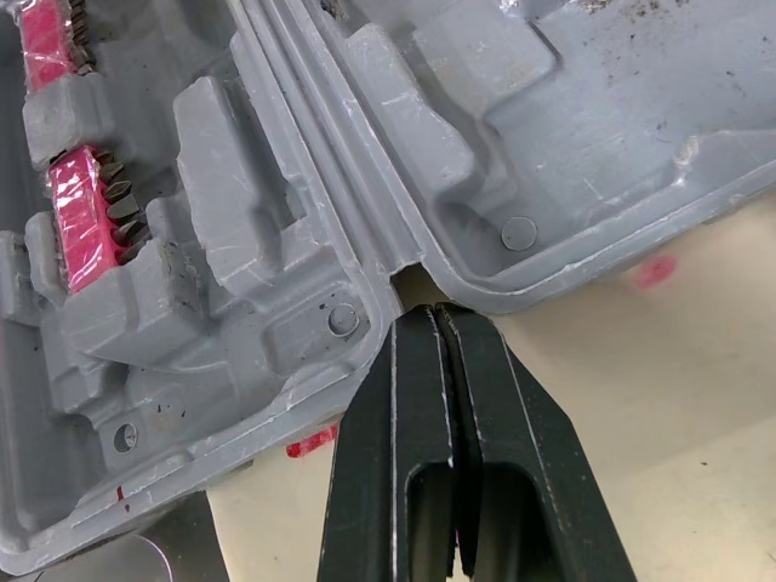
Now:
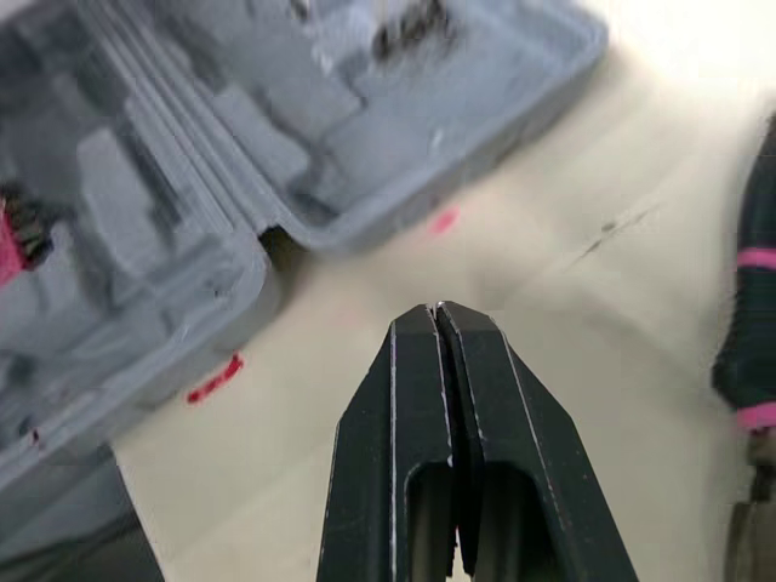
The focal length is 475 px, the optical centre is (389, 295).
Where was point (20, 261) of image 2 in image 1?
[111, 249]
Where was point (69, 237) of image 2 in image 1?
[164, 223]
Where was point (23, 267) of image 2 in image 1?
[114, 259]
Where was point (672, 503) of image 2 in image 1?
out of view
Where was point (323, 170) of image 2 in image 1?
[487, 169]
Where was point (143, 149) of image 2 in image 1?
[250, 110]
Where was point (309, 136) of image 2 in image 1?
[470, 107]
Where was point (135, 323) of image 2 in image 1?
[233, 346]
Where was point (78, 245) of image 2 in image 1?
[171, 237]
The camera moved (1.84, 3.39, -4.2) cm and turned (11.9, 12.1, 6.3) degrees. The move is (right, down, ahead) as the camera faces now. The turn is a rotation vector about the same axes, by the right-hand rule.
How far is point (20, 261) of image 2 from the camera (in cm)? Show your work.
In image 1: (111, 249)
Lens distortion: small
With the camera's turn undone = (111, 249) rotated by (-11.9, -12.1, -6.3) degrees = (-47, 392)
Shift in y = 392 − 261 = 131 px
Pixels from centre = 392 − 295 = 97 px
Depth = (focal length × move down − pixels from centre × move ahead) ÷ shift = (475 × 3.39 − 97 × (-4.2)) ÷ 131 = (1610.25 − (-407.4)) ÷ 131 = 2017.65 ÷ 131 = 15.4 cm
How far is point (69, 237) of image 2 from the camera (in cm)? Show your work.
In image 1: (164, 223)
Lens distortion: small
With the camera's turn undone = (164, 223) rotated by (-11.9, -12.1, -6.3) degrees = (25, 354)
Shift in y = 354 − 237 = 117 px
Pixels from centre = 354 − 295 = 59 px
Depth = (focal length × move down − pixels from centre × move ahead) ÷ shift = (475 × 3.39 − 59 × (-4.2)) ÷ 117 = (1610.25 − (-247.8)) ÷ 117 = 1858.05 ÷ 117 = 15.9 cm
